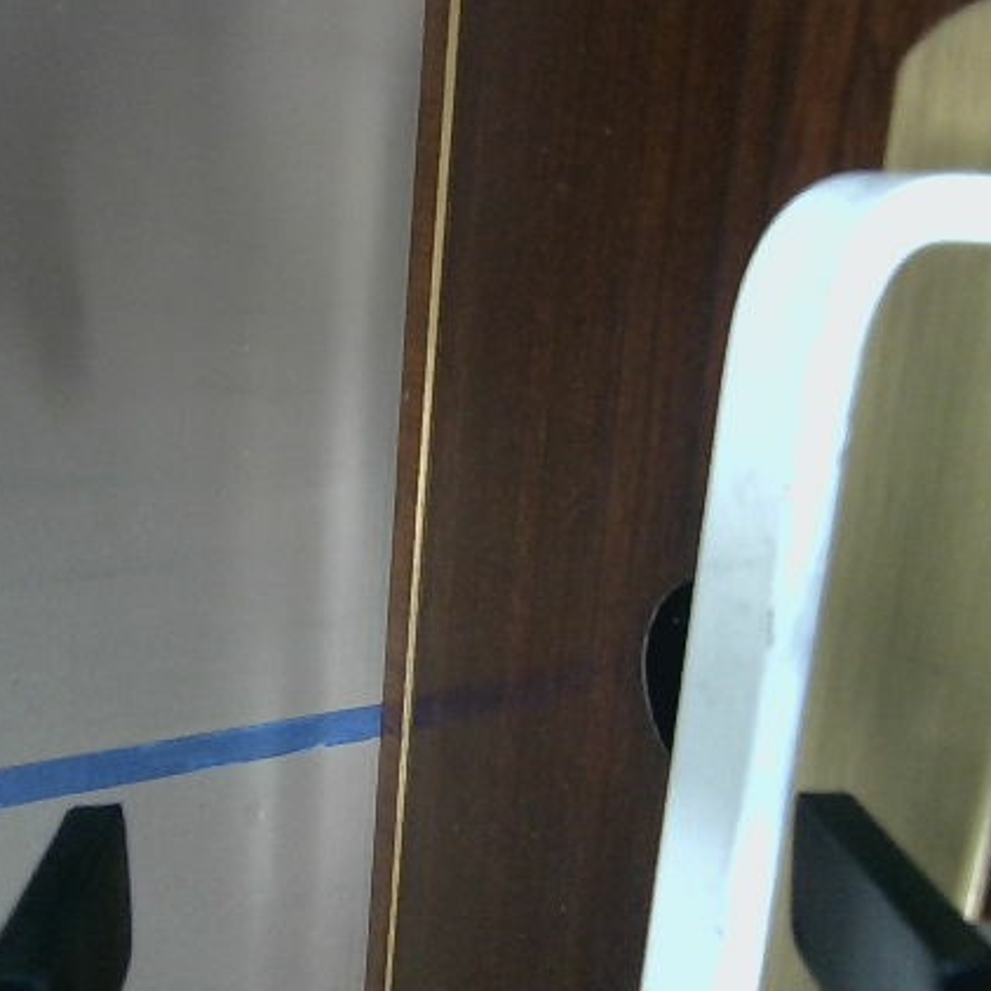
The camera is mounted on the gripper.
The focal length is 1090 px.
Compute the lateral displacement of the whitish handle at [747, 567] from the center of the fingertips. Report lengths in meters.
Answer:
Right 0.030 metres.
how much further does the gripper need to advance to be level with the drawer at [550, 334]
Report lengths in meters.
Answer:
0.066 metres.
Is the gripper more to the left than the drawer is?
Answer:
Yes.
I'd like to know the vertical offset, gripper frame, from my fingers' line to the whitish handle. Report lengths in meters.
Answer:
Up 0.047 metres.
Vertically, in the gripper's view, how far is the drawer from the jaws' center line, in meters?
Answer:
Up 0.070 metres.
